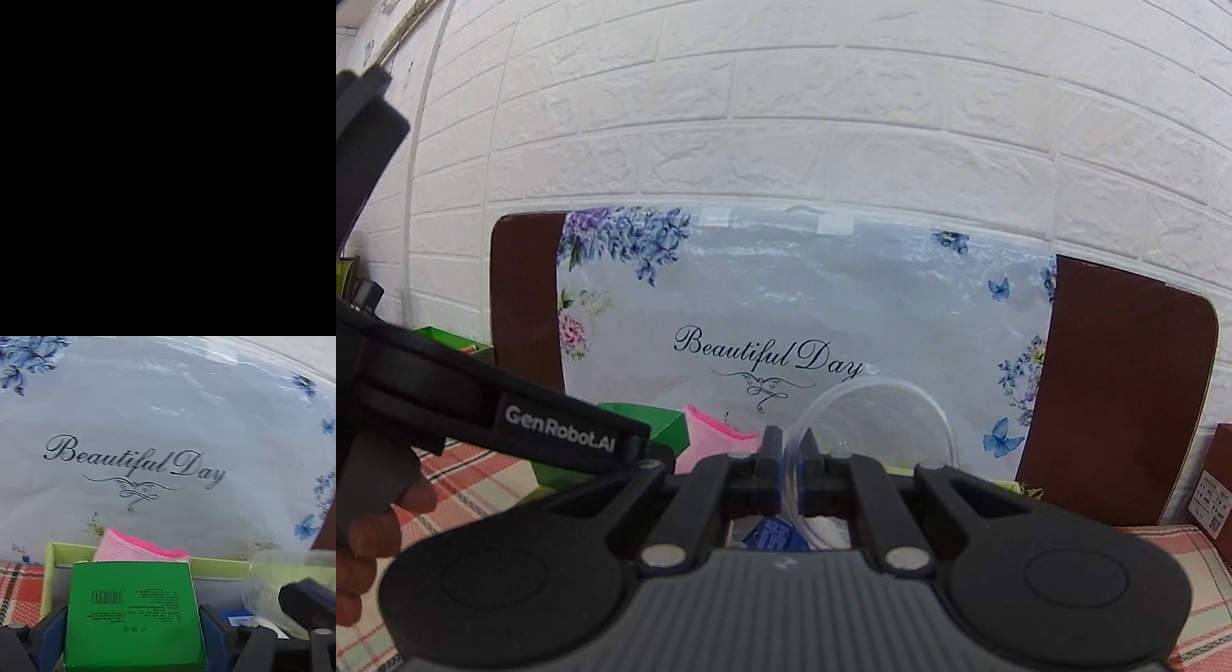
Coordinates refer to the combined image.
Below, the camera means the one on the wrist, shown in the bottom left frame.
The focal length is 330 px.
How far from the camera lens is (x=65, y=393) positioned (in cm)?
26.9

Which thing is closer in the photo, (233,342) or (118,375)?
(118,375)

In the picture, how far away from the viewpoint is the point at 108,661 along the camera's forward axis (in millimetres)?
114

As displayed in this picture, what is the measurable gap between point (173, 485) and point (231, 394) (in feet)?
0.350

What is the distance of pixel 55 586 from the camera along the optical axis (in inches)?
9.39

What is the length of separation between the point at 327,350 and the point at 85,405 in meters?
0.267

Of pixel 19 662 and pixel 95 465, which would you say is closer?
pixel 19 662

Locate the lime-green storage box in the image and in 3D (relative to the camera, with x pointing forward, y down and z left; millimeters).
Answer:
(50, 581), at (208, 51, 78)

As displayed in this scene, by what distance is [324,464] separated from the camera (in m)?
0.354

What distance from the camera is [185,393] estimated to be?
29.0 centimetres

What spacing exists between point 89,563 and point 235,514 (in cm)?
24.0

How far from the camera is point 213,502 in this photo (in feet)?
1.143

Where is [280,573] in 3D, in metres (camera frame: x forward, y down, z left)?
(0.287, 0.061, -0.104)

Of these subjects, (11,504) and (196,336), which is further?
(11,504)

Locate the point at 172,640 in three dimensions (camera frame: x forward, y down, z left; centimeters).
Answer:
(12.5, 5.4, -0.3)

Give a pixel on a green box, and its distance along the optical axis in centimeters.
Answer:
(133, 621), 12.9 centimeters

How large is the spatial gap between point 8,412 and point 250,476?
0.245 meters

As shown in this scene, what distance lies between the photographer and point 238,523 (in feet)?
1.210

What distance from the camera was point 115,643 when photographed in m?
0.121
